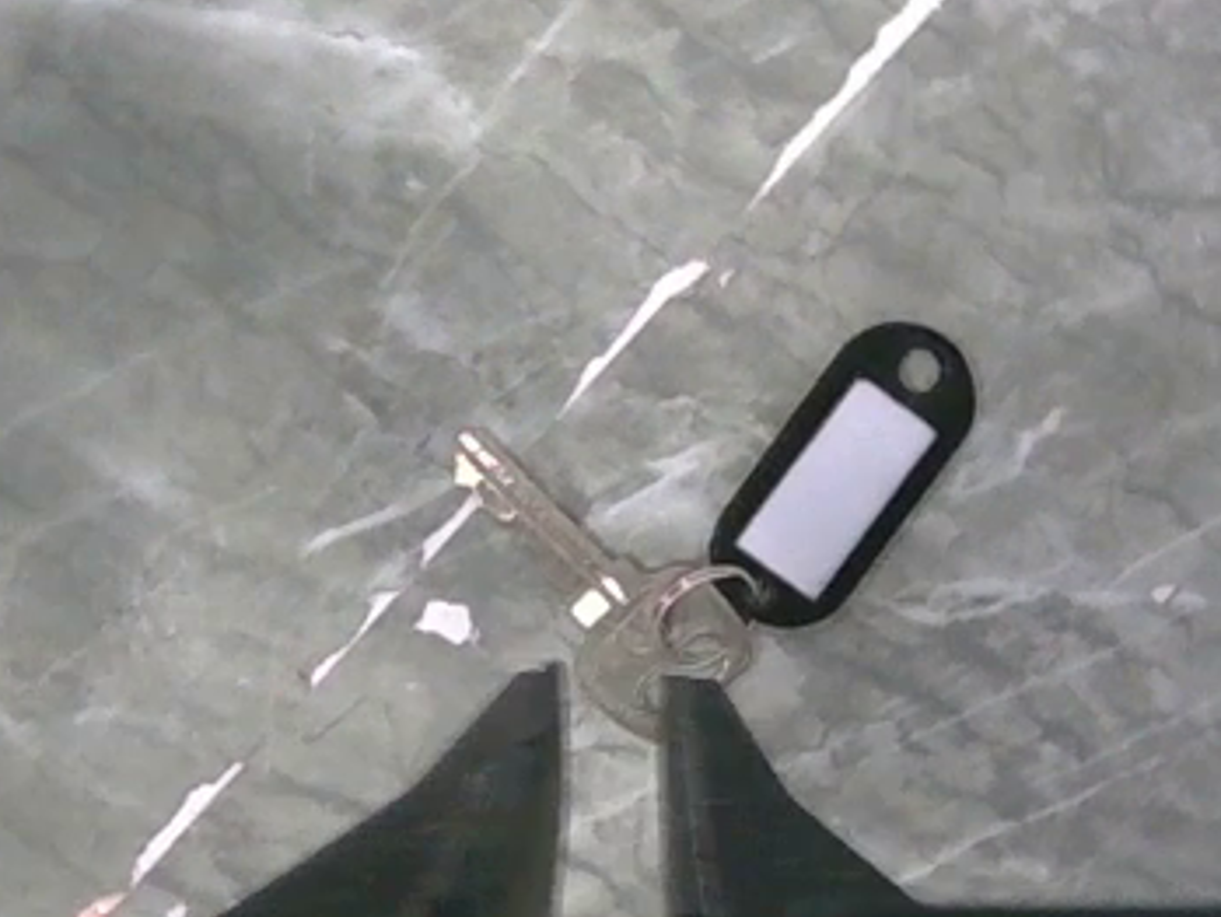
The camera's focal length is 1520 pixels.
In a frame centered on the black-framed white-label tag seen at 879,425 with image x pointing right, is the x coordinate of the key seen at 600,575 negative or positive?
negative
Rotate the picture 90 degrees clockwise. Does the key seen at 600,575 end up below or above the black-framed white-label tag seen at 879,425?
above
